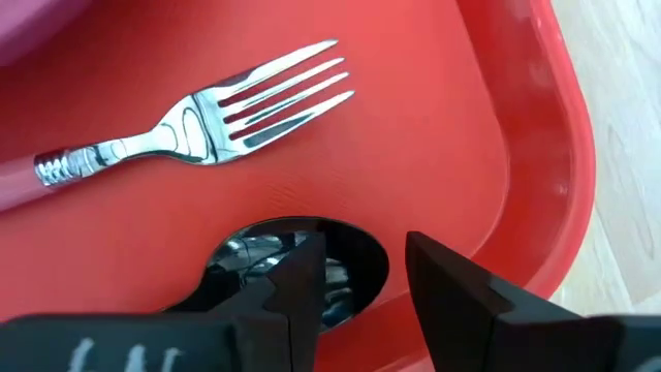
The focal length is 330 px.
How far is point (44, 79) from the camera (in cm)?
11.4
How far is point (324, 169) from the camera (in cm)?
13.2
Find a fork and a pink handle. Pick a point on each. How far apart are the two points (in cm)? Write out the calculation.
Fork: pixel (189, 135), depth ~ 11.6 cm
Pink handle: pixel (24, 189), depth ~ 10.4 cm
Gap in the image plane ~ 5.1 cm
Depth gap = 11.6 - 10.4 = 1.2 cm
Straight-line distance = sqrt(gap in the image plane**2 + depth gap**2) = sqrt(5.1**2 + 1.2**2) = 5.2 cm
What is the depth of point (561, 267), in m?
0.123
